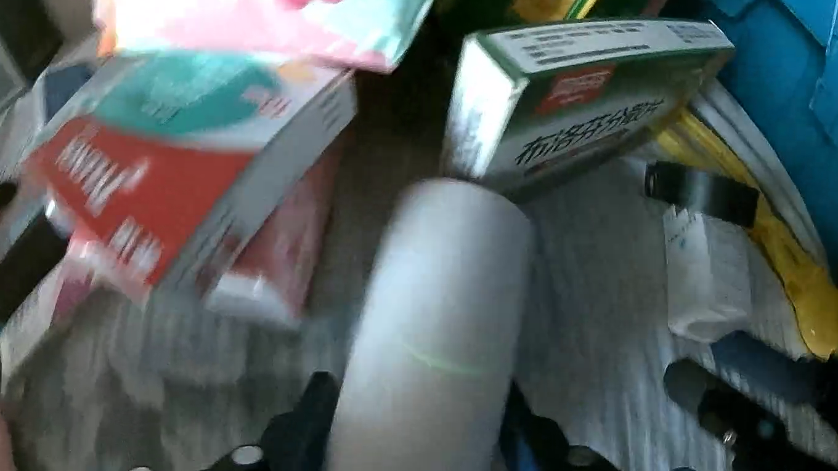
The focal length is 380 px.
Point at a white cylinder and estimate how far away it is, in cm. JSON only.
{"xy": [427, 380], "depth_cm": 8.0}
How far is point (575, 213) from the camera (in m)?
0.15
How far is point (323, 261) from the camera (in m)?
0.14
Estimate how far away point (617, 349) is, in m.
0.13
